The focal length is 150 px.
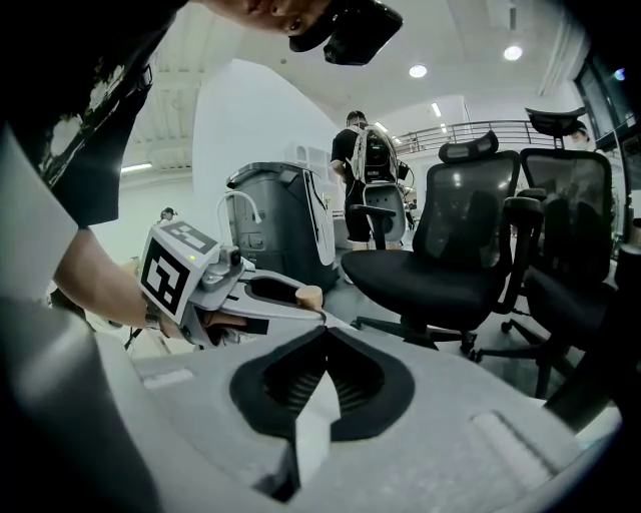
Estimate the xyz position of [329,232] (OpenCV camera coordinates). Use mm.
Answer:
(51, -176, 1482)

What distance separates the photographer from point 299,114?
246.5 cm

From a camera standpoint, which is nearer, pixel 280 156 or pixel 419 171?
pixel 280 156

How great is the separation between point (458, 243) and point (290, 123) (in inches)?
127.76

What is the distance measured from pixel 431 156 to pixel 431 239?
6.731 metres

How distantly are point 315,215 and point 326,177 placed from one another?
2129mm

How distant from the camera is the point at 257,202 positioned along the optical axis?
102.7cm

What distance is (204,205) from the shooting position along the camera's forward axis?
103.8 cm

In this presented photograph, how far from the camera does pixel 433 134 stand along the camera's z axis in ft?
15.098

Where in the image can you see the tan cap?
(307,297)

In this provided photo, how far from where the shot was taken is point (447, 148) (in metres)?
0.665

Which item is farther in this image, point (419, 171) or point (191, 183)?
point (419, 171)

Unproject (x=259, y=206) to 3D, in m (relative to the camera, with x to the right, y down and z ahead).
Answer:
(-0.470, -0.321, 1.028)

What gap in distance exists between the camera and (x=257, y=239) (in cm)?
109.9

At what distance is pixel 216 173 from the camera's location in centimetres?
112.5

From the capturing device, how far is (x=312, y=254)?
48.73 inches

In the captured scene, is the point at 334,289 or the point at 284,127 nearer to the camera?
the point at 334,289

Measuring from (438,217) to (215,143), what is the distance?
1.914m
